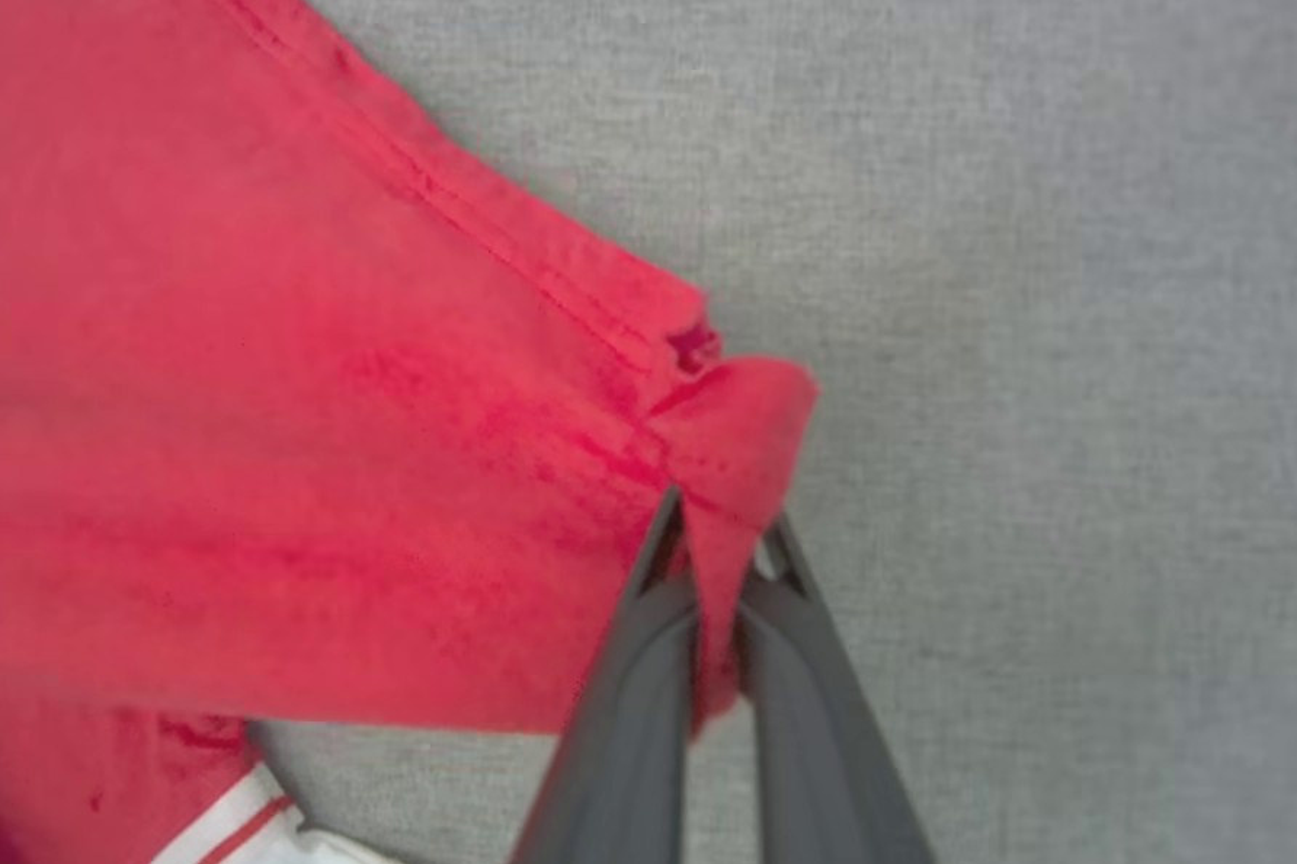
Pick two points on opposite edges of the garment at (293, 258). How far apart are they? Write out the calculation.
Real span ≈ 18.3 cm
Endpoints: (270, 715), (306, 9)
Span in pixels = √((306 − 270)² + (715 − 9)²) = 707 px
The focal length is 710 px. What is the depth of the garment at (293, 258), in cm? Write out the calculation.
Distance = focal length × real span ÷ span in pixels = 710 × 18.3 ÷ 707 = 18.4 cm
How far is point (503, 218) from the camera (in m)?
0.175
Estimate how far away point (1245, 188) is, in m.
0.169
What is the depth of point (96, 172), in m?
0.183
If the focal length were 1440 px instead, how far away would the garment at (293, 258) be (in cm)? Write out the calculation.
Distance = focal length × real span ÷ span in pixels = 1440 × 18.3 ÷ 707 = 37.3 cm
